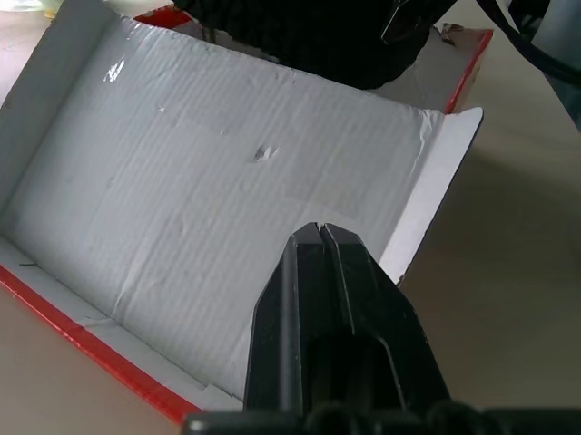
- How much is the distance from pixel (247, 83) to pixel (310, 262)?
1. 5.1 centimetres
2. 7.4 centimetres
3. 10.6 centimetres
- 3. 10.6 centimetres
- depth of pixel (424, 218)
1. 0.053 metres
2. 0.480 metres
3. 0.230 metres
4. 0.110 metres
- 4. 0.110 metres
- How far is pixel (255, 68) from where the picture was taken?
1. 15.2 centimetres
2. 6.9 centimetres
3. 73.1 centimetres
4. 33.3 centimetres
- 1. 15.2 centimetres
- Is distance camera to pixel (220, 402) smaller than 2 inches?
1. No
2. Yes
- 1. No
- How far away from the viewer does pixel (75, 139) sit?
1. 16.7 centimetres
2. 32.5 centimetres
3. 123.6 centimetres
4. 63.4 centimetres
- 1. 16.7 centimetres
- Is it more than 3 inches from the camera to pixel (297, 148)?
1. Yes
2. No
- 1. Yes
